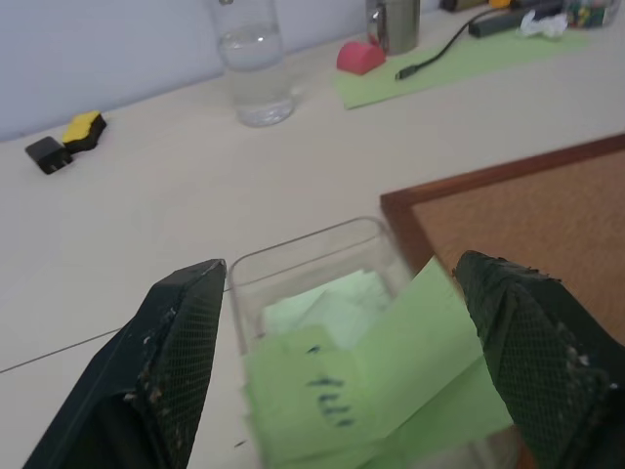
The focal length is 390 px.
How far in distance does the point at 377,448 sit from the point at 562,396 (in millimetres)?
126

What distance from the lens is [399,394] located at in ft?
0.578

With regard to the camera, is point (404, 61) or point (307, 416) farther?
point (404, 61)

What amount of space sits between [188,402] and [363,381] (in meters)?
0.143

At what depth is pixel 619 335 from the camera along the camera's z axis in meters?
0.212

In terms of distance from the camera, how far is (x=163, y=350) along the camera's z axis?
6.4 cm

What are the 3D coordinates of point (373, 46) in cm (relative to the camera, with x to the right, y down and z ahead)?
(8.1, -25.3, 50.5)

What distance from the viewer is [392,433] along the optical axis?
170 millimetres

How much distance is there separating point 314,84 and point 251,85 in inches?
4.93

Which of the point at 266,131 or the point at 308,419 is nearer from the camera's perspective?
the point at 308,419

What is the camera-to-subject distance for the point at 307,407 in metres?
0.180

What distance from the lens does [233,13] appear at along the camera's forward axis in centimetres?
37.0

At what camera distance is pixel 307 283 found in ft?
0.921

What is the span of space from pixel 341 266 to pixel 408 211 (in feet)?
0.245

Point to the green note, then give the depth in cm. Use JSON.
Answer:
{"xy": [360, 376], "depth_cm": 20.1}

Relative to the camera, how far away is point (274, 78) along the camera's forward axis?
42.3 cm

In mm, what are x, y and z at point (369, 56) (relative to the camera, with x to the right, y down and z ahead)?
(76, -240, 506)

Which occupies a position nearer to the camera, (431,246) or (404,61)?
(431,246)
